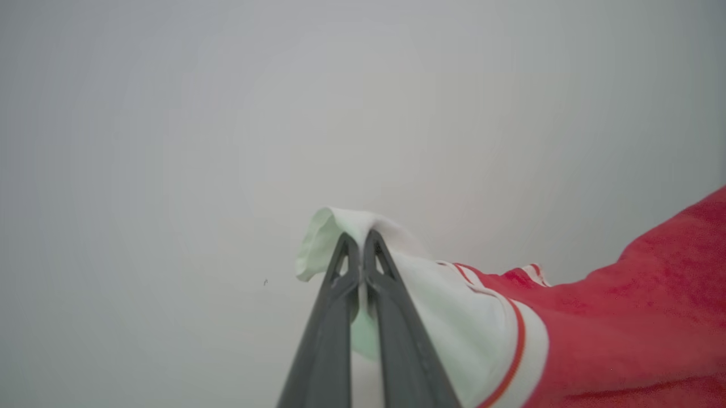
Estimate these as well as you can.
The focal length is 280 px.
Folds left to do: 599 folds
### 0.2 m — is the pale wall seen at (283,113) closer than that to the camera?
No

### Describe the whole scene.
A dark two-jawed gripper is pinching the white end of a red and white cloth. The red part of the cloth stretches off to the right. Behind it is a plain, pale grey surface.

### Say the depth of pixel (345,89).
Approximately 0.354 m.

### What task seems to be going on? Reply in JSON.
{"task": "handling a piece of cloth with a gripper"}

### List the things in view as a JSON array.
["gripper jaws", "red and white cloth", "plain pale surface"]

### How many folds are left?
There are 599 folds left to do.

